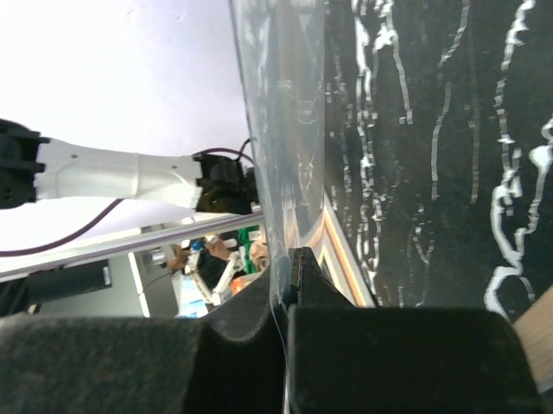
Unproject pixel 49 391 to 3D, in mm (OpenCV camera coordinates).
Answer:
(-18, 15, 31)

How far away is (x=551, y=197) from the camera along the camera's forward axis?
10.2 cm

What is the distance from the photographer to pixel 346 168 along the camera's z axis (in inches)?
11.56

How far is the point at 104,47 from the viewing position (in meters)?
0.73

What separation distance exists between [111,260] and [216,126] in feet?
1.82

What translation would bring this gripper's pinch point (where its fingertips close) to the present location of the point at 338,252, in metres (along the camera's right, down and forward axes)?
(0.051, 0.023, 0.194)

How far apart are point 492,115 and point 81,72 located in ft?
2.63

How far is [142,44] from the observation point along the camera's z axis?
739mm

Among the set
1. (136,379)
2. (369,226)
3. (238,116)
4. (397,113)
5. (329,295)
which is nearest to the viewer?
(136,379)

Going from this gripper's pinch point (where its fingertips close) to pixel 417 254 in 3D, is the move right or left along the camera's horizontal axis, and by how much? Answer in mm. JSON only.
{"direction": "right", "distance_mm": 71}

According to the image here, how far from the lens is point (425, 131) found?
165 millimetres

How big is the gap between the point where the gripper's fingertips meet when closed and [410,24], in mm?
112

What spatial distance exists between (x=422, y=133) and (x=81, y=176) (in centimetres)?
44.7

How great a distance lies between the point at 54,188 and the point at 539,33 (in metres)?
0.52

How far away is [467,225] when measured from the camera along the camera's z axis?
147 millimetres

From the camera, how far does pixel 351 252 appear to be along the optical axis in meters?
0.33

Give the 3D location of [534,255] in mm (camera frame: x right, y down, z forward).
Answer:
(83, 16, 113)

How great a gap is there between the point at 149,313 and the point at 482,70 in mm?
1175

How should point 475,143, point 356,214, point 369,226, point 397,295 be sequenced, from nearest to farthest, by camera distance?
point 475,143, point 397,295, point 369,226, point 356,214

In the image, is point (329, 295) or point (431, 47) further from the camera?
point (431, 47)

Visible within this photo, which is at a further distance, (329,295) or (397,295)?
(397,295)

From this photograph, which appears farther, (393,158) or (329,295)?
(393,158)

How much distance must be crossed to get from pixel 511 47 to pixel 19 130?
20.72 inches

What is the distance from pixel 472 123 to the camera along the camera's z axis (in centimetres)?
13.1

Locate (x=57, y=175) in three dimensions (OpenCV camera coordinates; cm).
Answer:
(-26.4, -3.8, 47.9)

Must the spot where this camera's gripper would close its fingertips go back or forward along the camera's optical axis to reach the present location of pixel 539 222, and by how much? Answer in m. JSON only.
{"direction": "back", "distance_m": 0.041}

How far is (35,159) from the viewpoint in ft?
1.54
